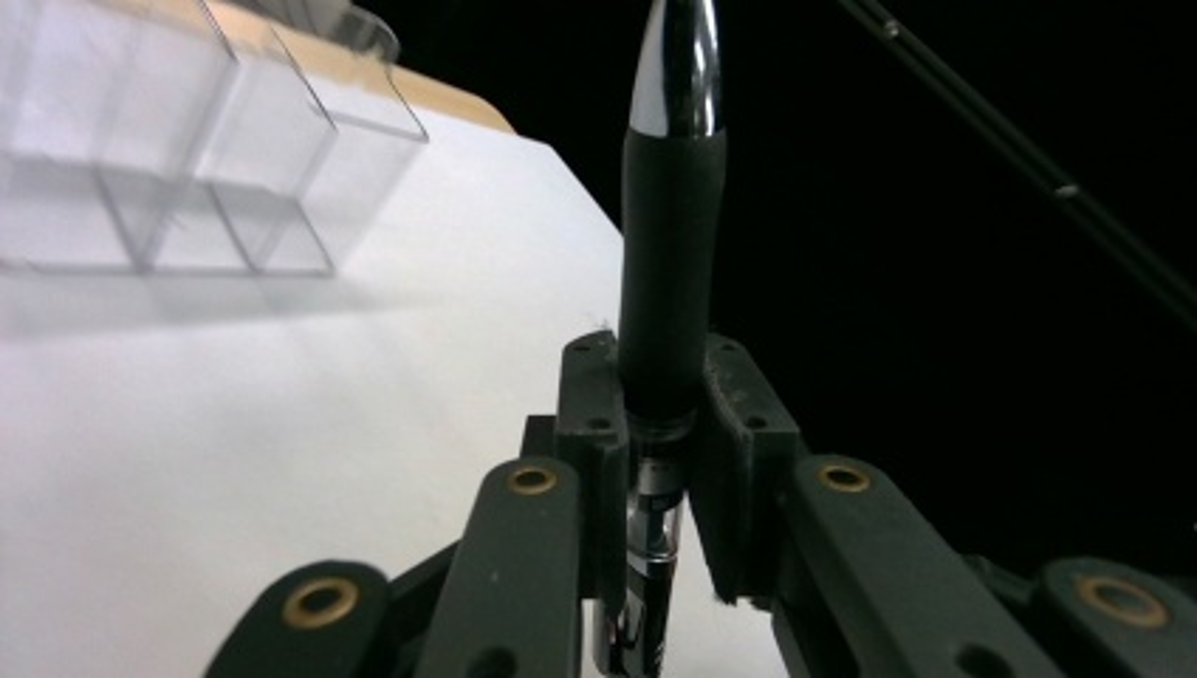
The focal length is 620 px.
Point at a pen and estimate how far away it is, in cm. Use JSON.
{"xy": [676, 142], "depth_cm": 7.6}
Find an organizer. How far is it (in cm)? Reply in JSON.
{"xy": [201, 159], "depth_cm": 20.2}
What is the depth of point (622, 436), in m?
0.08
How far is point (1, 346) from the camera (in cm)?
18.0
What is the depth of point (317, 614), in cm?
5.4
